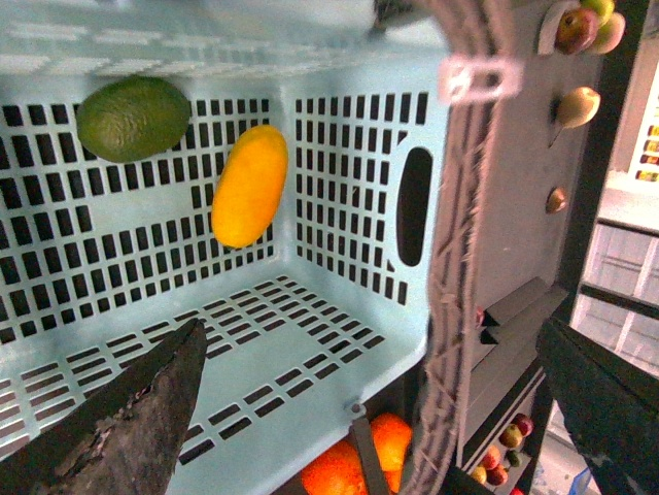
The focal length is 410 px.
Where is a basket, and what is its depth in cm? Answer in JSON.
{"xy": [312, 314], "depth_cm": 40.9}
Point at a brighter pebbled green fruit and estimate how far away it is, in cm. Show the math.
Position in the image: (134, 119)
Edge pixels: (80, 138), (185, 99)
Size in the image = sqrt((185 - 80)^2 + (138 - 99)^2) = 112 px
True size: about 7.7 cm
Depth = focal length * true size / size in the image = 410 * 7.7 / 112 = 28.2 cm
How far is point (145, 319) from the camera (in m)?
0.371
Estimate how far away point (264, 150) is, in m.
0.356
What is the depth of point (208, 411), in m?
0.297
